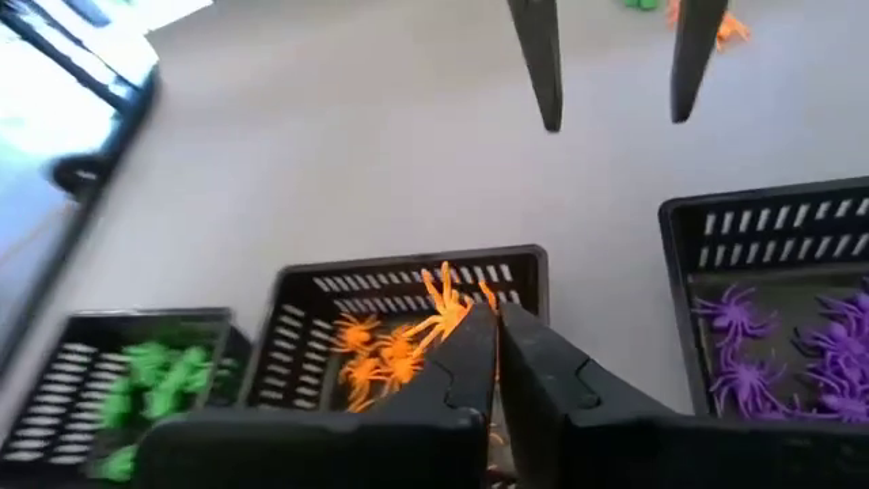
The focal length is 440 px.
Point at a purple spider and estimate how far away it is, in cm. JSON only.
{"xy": [731, 313], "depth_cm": 21.5}
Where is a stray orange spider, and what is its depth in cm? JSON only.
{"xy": [735, 31], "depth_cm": 30.3}
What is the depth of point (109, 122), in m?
0.517
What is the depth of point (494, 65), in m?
0.367
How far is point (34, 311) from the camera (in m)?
0.398
